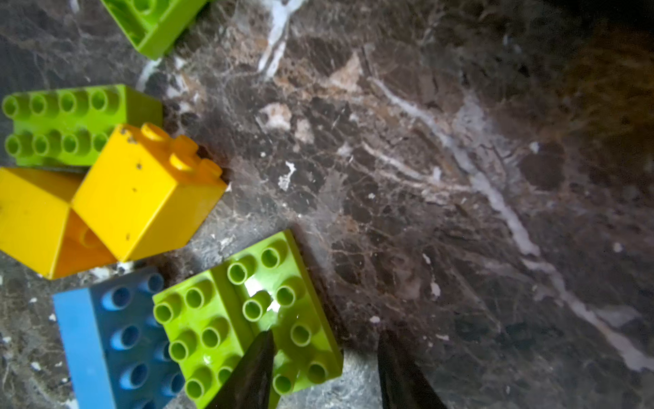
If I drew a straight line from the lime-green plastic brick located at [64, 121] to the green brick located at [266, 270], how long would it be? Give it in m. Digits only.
0.109
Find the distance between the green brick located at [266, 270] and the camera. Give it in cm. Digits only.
9.9
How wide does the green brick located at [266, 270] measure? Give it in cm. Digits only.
3.2
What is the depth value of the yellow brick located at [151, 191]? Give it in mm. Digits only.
82
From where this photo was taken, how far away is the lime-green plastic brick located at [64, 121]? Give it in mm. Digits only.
101
